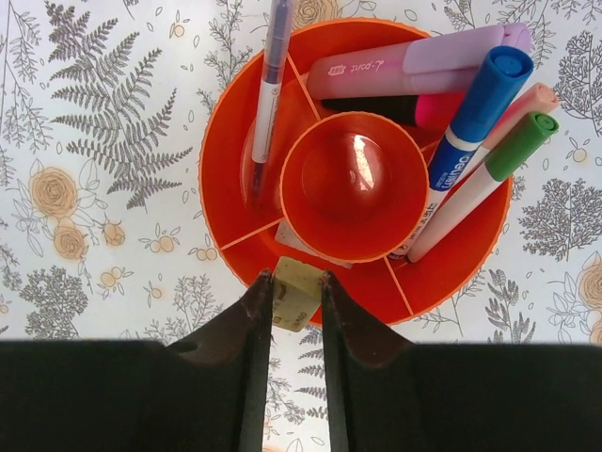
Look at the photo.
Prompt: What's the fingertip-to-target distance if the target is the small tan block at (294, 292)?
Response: 6 mm

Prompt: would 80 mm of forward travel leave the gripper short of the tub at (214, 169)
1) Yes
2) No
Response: 2

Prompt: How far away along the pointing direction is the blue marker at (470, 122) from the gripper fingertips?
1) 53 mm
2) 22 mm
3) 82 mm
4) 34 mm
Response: 4

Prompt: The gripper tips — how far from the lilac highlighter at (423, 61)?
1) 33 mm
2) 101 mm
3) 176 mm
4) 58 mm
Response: 2

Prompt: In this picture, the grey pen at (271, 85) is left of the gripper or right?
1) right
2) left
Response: 2

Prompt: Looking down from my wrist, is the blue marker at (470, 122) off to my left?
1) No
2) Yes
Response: 1

